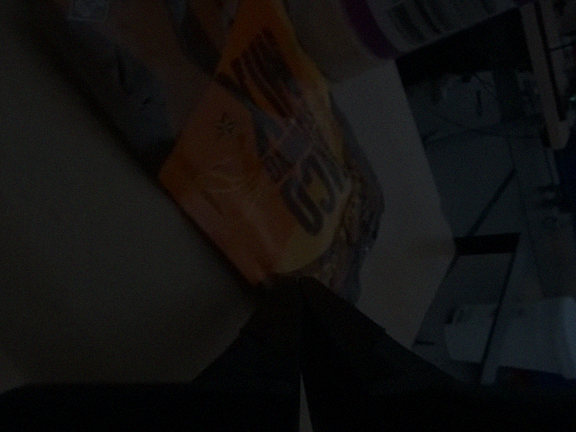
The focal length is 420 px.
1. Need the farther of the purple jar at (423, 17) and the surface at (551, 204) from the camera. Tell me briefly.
The surface at (551, 204).
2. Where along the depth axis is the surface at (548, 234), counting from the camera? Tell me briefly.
I'd estimate 372.9 cm.
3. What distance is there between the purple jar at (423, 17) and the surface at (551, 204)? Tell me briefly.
~422.5 cm
